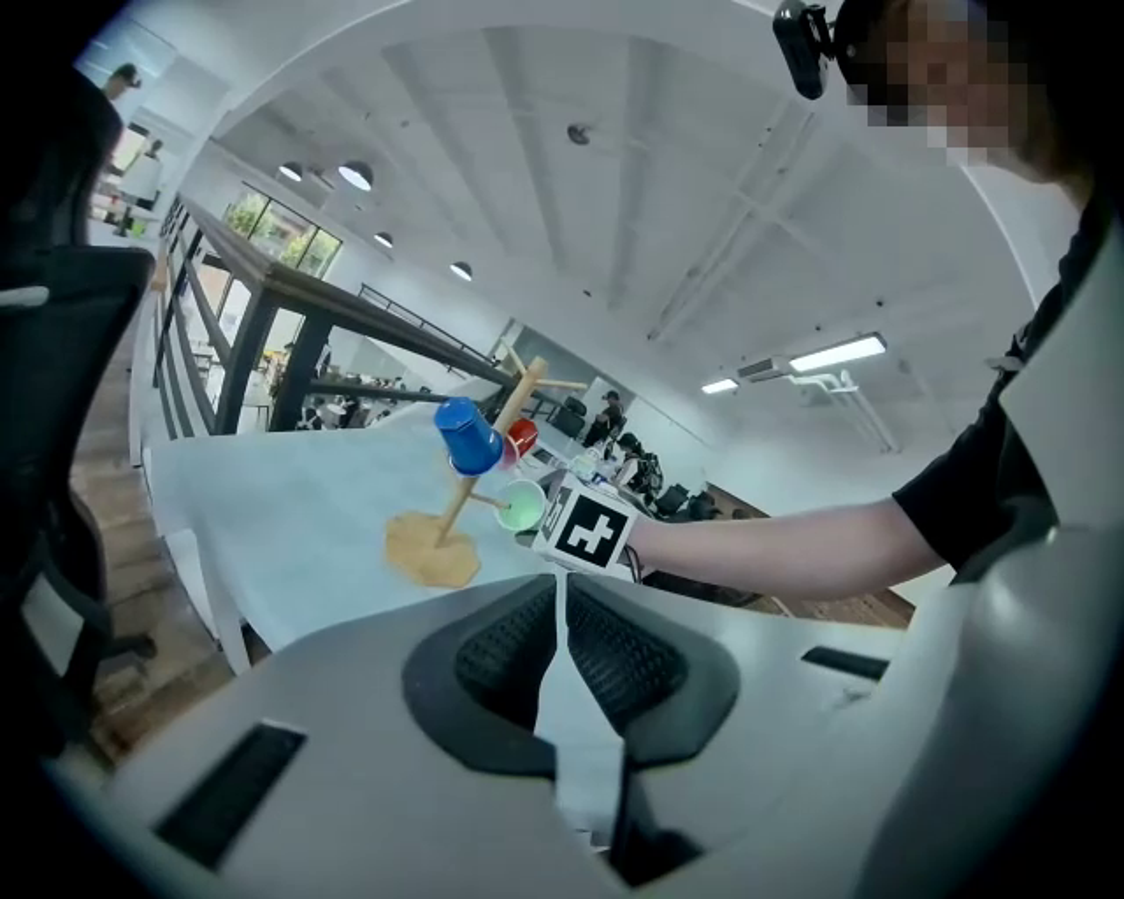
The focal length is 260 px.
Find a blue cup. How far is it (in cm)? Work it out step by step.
Location: (469, 438)
Edge pixels: (441, 406), (489, 468)
Size in the image = √((489 − 441)² + (468 − 406)²) = 78 px
True size ≈ 9.2 cm
Distance = focal length × true size / size in the image = 260 × 9.2 / 78 = 30.7 cm
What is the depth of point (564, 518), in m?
0.226
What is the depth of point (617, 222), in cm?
301.2
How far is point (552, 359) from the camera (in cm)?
585.6
